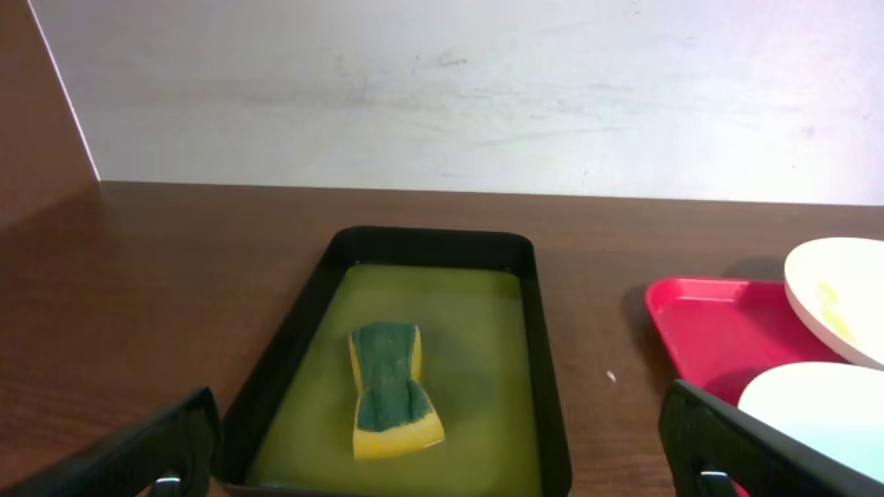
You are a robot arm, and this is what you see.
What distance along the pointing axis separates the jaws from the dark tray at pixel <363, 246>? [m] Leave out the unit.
0.337
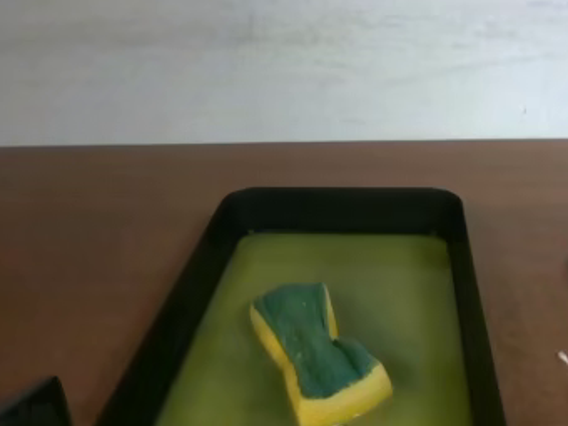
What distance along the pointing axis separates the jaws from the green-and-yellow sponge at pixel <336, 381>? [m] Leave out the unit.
0.143
